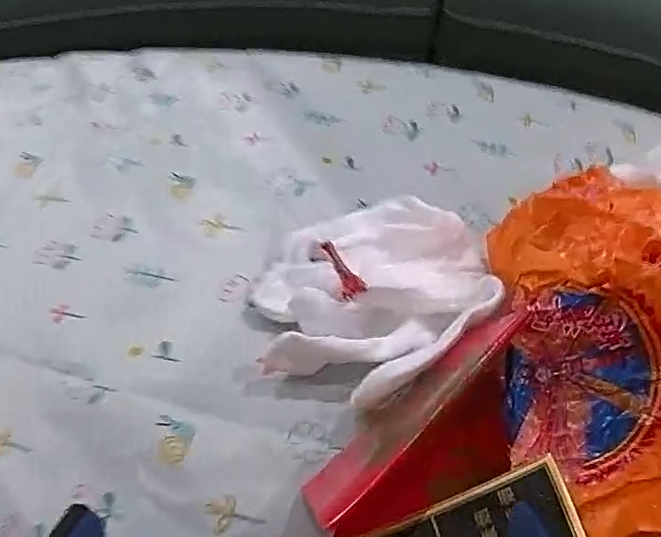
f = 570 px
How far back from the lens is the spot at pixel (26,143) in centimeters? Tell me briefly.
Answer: Estimated at 30.5 centimetres.
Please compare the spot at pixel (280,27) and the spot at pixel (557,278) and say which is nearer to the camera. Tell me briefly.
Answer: Closer: the spot at pixel (557,278)
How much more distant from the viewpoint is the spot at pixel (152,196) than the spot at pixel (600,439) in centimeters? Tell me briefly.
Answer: Roughly 11.1 centimetres farther from the camera.
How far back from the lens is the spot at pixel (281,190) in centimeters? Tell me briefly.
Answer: It's 28.1 centimetres away.
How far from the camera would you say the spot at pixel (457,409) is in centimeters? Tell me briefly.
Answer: Close to 16.2 centimetres.
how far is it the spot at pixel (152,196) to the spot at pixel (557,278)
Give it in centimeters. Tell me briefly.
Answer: About 19.5 centimetres.
